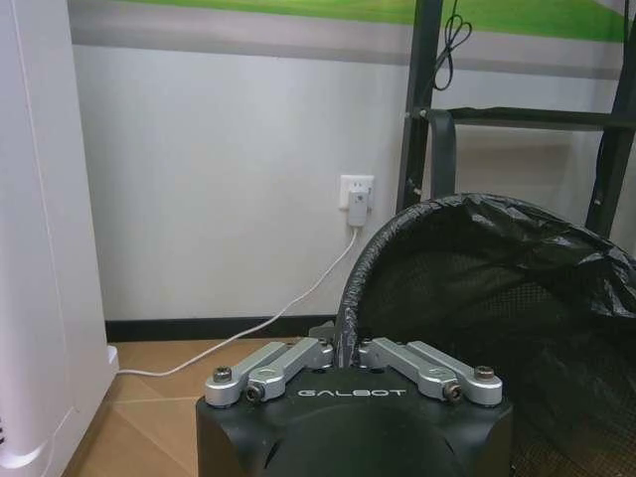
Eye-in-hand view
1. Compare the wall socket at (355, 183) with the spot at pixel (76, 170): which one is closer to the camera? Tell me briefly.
The spot at pixel (76, 170) sits closer.
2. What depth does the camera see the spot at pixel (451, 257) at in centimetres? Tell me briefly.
26.7 cm from the camera.
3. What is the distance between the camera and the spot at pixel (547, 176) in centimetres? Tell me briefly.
Maybe 104.2 cm.
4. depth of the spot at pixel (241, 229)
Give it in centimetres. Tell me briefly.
Maybe 96.1 cm.
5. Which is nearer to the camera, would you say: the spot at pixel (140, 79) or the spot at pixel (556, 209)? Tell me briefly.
the spot at pixel (140, 79)
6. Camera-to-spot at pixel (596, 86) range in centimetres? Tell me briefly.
The spot at pixel (596, 86) sits about 99.3 cm away.
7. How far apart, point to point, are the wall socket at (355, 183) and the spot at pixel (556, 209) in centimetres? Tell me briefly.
The distance is about 57.6 cm.
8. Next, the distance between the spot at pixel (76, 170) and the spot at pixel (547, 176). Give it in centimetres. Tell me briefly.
roughly 108.1 cm
